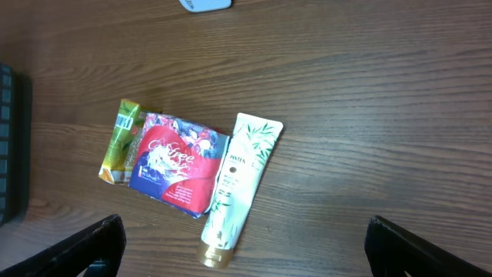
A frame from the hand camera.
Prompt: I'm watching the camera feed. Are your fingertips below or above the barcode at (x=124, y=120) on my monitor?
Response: In the photo, the fingertips are below the barcode at (x=124, y=120).

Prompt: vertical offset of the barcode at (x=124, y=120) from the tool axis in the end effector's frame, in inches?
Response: Shift 2.5in down.

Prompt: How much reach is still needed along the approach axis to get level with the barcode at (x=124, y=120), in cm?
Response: Approximately 28.6cm.

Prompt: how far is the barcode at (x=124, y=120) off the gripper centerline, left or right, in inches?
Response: Something like 7.3in to the left.

